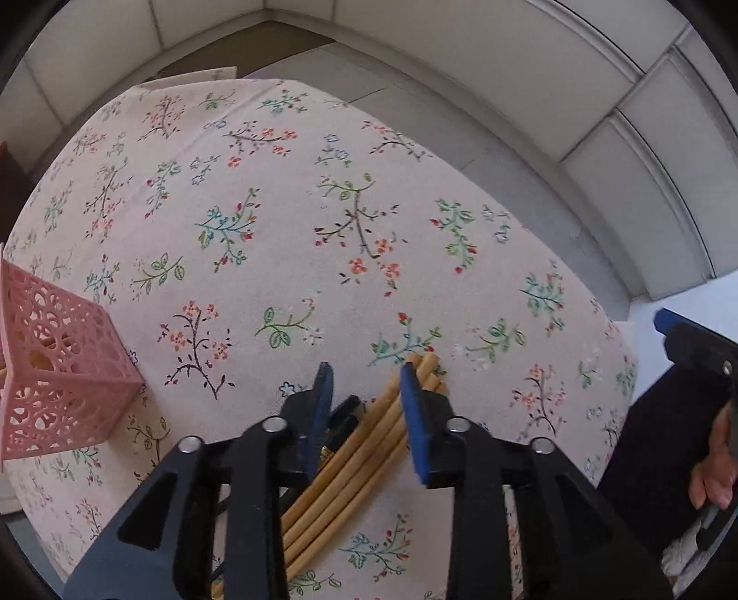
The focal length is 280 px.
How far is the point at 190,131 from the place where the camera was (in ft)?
0.565

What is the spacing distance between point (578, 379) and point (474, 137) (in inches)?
24.02

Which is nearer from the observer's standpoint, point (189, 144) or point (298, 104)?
point (189, 144)

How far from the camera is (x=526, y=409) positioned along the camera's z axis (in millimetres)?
156

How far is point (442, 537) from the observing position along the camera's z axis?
0.128m

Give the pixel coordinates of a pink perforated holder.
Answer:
[60, 383]

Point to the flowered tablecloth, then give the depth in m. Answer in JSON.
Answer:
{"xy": [286, 221], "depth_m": 0.162}

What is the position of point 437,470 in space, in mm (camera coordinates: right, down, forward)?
(19, 46, 67)

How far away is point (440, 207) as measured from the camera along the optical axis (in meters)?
0.180

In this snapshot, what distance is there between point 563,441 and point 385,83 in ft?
2.607

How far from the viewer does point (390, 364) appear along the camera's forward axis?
0.496 ft

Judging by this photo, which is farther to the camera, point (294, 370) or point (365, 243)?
point (365, 243)

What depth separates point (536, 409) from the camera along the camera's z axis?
0.514ft

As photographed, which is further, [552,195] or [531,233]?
[552,195]

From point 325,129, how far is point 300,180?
0.054 metres

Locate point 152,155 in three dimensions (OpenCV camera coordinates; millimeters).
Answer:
(-180, -122, 161)

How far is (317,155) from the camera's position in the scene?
0.177 meters

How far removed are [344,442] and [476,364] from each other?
8.7 cm

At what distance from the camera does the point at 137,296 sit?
137 millimetres
